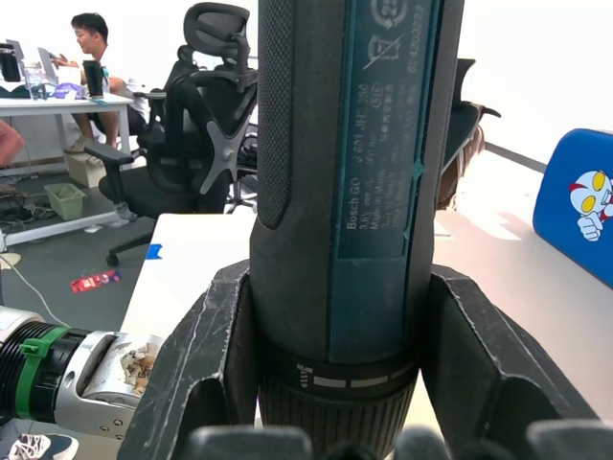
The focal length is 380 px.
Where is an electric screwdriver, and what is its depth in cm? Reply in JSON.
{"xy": [356, 74], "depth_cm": 5.6}
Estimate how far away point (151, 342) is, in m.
0.229
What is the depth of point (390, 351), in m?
0.071
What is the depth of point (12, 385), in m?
0.204
